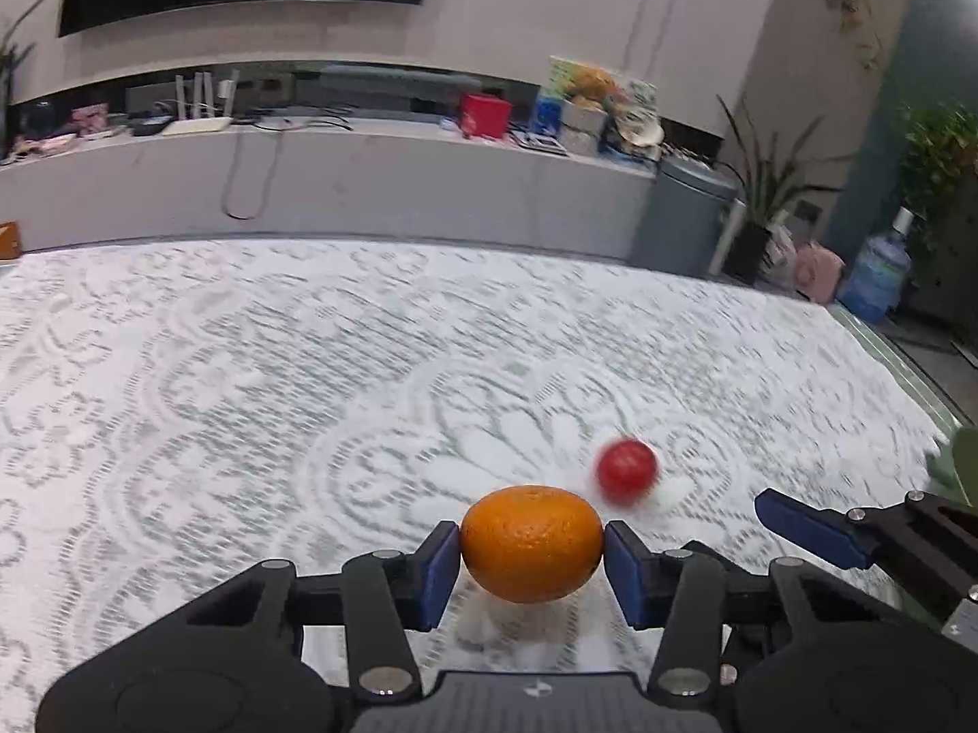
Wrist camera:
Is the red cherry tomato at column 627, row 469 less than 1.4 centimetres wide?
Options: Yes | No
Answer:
No
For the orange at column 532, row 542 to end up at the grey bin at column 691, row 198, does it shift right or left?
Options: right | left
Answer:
right
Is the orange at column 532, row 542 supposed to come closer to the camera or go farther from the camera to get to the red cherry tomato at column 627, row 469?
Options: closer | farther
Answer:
farther
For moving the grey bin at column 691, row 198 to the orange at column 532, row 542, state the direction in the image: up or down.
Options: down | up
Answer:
down
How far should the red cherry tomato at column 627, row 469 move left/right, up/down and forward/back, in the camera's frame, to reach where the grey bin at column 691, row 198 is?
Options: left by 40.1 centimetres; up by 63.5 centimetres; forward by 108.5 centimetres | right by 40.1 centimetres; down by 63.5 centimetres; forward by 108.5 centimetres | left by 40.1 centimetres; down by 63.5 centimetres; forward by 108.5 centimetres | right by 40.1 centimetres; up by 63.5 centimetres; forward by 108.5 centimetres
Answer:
right by 40.1 centimetres; up by 63.5 centimetres; forward by 108.5 centimetres
